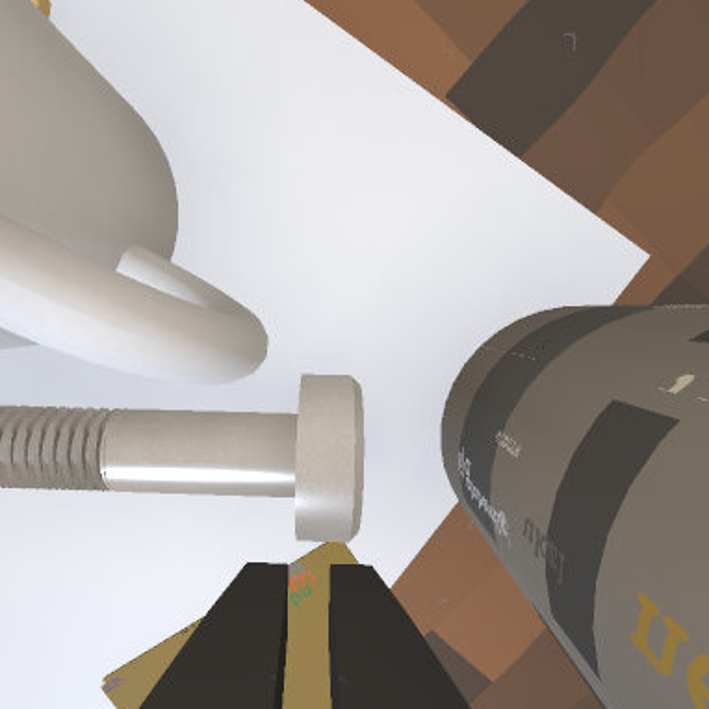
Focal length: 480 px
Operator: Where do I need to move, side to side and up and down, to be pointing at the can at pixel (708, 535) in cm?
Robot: 3.5 to the right, 3.8 up
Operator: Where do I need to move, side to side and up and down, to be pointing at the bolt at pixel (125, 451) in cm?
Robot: 4.0 to the left, 2.4 up
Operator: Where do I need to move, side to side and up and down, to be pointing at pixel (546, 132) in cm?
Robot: 5.9 to the right, 9.7 up
